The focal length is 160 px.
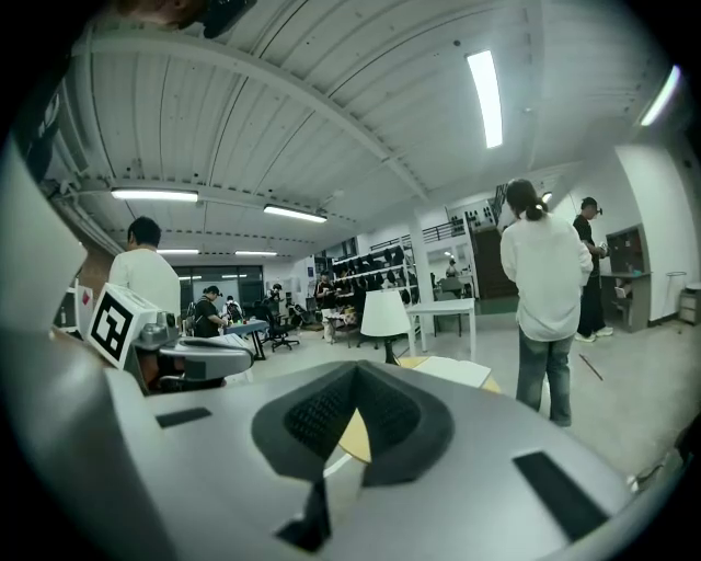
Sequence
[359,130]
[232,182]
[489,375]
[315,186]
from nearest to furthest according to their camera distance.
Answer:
[489,375] → [359,130] → [232,182] → [315,186]

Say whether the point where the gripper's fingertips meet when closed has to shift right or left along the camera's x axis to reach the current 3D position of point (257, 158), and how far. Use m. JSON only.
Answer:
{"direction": "left", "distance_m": 1.270}

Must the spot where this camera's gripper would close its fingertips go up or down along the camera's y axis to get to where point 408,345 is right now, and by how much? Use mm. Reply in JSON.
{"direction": "down", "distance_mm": 1132}

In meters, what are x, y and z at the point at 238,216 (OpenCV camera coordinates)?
(-2.438, -1.295, 2.921)

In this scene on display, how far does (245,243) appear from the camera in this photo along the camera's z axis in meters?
4.128

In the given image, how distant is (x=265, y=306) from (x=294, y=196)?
2.362 meters

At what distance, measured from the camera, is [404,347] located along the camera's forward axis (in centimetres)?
265.9

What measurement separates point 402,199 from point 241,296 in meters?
5.456

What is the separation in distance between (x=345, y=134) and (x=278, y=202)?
179.3 centimetres

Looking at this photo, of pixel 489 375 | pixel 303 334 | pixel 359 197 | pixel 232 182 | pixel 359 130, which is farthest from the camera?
pixel 303 334

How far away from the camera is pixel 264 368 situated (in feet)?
8.082

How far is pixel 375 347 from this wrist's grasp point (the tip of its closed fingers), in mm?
3055

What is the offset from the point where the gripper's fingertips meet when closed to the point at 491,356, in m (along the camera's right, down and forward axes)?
(1.777, 0.966, 1.565)

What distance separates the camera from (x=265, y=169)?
1.949 meters

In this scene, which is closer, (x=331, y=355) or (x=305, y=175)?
(x=305, y=175)

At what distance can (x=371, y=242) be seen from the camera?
626.7 centimetres

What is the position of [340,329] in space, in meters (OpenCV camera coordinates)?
(-0.313, 1.073, 3.386)

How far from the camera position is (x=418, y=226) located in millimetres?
3364

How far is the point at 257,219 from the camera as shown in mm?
3263

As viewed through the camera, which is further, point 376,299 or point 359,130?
point 359,130

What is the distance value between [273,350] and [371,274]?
282.2cm

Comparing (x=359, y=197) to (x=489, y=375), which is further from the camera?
(x=359, y=197)

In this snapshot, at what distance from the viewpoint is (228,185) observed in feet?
6.611

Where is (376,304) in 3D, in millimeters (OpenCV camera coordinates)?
(88, 107, 676)

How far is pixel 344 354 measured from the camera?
9.243 feet

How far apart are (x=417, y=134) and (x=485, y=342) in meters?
3.146

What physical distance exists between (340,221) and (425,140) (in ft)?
8.648
